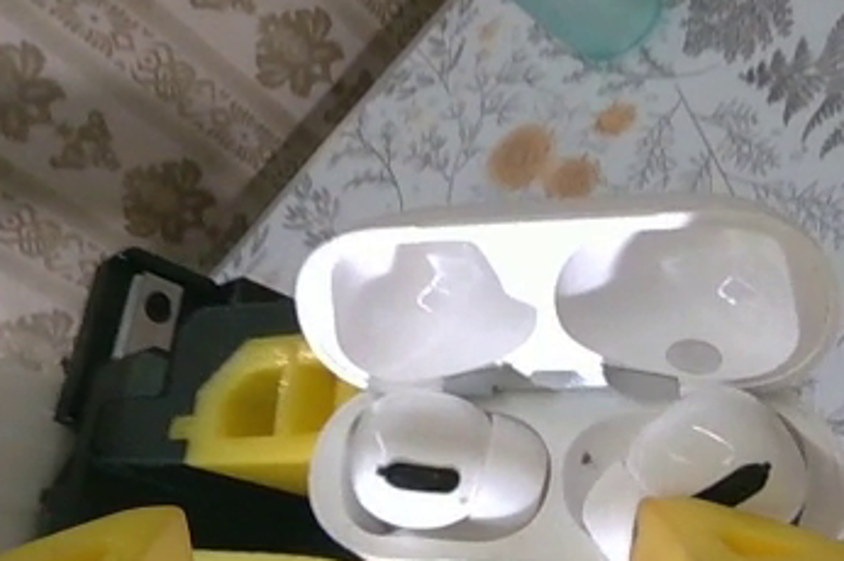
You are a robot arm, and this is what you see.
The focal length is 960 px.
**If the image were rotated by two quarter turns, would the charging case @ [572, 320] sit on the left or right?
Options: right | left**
left

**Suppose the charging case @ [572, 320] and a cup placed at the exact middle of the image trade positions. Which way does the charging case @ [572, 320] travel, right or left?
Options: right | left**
left

